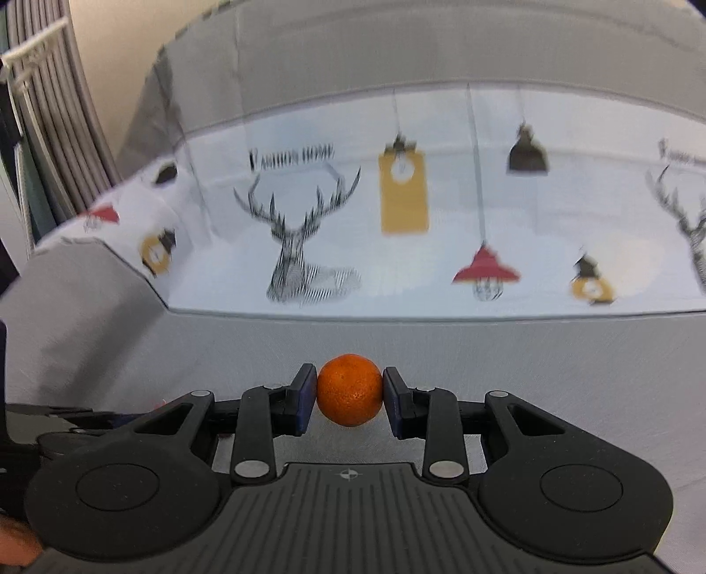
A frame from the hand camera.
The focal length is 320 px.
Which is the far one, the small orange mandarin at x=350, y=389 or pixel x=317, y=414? Looks like pixel x=317, y=414.
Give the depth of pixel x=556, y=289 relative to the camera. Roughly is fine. The depth is 33 centimetres.
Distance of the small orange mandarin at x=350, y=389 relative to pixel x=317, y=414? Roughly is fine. Close to 17 centimetres.
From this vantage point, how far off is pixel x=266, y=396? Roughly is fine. Close to 9 centimetres.
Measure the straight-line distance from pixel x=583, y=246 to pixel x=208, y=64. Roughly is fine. approx 60 centimetres
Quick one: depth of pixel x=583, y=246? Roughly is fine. The depth is 34 centimetres.
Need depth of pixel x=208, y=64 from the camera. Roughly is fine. Around 39 centimetres.
